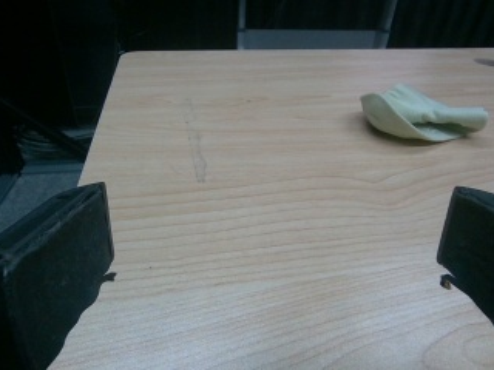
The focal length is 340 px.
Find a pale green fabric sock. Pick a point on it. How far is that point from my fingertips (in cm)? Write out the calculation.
Where the fingertips would meet: pixel (272, 207), depth ≈ 11.4 cm
Pale green fabric sock: pixel (403, 113), depth ≈ 29.8 cm
Forward = object depth − fingertip depth = 29.8 − 11.4 = 18.4 cm
Right of the fingertips ≈ 13.3 cm
Down from the fingertips ≈ -7.2 cm
Total distance = √(forward² + right² + down²) = √(18.4² + 13.3² + (-7.2)²) = 23.8 cm
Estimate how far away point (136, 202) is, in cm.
20.9
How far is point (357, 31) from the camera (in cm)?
165.9
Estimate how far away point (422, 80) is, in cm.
43.2
